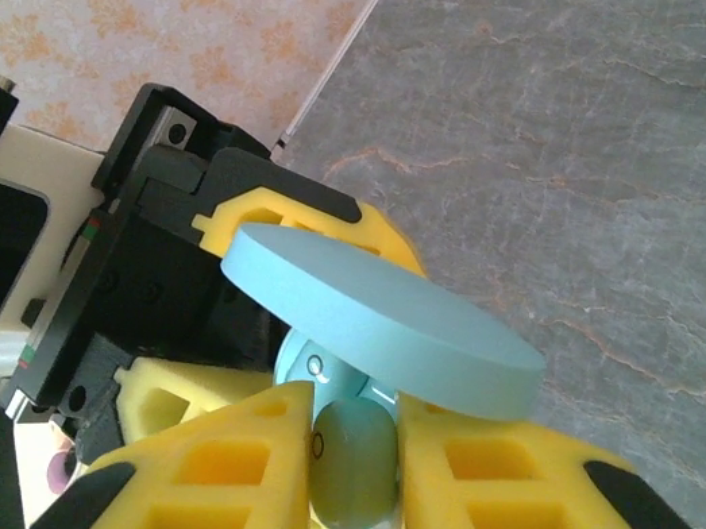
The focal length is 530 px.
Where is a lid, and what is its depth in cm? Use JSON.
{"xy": [378, 319], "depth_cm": 6.9}
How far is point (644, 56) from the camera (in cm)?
38.1
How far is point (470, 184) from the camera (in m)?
0.45
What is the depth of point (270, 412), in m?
0.08
